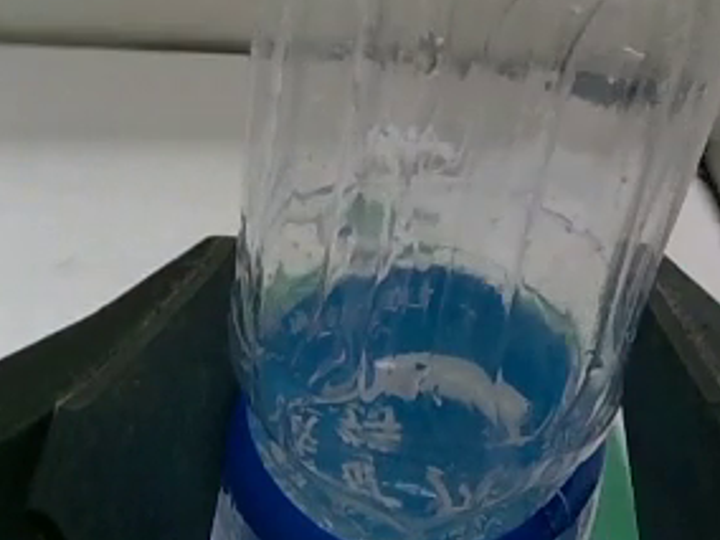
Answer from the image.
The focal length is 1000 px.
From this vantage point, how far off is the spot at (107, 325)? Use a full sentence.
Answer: The spot at (107, 325) sits 110 mm from the camera.
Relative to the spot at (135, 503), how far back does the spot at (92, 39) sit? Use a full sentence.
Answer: Along the optical axis, the spot at (92, 39) is offset behind the spot at (135, 503) by 614 mm.
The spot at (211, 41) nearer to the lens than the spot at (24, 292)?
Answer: no
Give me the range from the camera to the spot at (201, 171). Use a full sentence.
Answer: From the lens, the spot at (201, 171) is about 717 mm away.
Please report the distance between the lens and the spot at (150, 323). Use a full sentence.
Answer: Relative to the camera, the spot at (150, 323) sits at a depth of 110 mm.
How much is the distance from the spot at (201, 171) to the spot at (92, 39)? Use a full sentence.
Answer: The spot at (201, 171) and the spot at (92, 39) are 120 mm apart.
